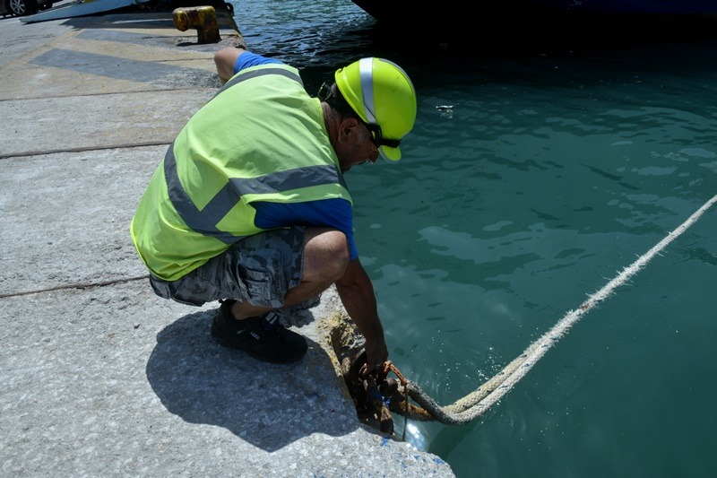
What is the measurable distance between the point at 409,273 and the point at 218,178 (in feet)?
7.44

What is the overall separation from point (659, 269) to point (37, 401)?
358 cm

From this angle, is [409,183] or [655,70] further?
[655,70]

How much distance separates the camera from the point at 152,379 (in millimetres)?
2277

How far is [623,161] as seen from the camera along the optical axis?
18.7ft

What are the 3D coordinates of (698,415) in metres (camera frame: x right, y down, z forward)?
(1.58, 0.82, 2.90)

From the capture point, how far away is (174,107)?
205 inches

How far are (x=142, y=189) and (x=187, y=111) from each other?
1.52 m

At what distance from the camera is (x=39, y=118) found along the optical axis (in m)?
5.05

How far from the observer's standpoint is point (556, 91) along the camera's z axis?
8047 mm

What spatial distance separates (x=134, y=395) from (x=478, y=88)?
720cm

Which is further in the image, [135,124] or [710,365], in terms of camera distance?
[135,124]

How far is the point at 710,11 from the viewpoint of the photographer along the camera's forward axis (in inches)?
447

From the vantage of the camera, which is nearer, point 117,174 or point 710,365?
point 710,365

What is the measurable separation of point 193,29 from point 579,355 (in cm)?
738

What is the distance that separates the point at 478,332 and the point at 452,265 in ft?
2.56

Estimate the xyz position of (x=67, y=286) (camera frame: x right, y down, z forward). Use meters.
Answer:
(-1.32, 0.22, 2.84)

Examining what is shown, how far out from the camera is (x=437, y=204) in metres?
5.11

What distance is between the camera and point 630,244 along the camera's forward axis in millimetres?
4332

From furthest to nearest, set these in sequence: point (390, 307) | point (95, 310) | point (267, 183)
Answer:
point (390, 307) > point (95, 310) > point (267, 183)

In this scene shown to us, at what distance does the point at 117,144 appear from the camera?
4.41 m

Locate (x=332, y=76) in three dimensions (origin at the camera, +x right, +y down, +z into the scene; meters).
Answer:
(-0.42, -2.59, 10.02)

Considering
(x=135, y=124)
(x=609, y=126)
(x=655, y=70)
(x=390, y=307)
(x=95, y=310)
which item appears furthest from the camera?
(x=655, y=70)
